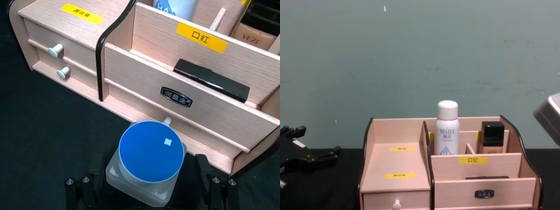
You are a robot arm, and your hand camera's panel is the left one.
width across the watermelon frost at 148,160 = 5 cm
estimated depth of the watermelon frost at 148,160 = 18 cm
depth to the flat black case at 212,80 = 23 cm
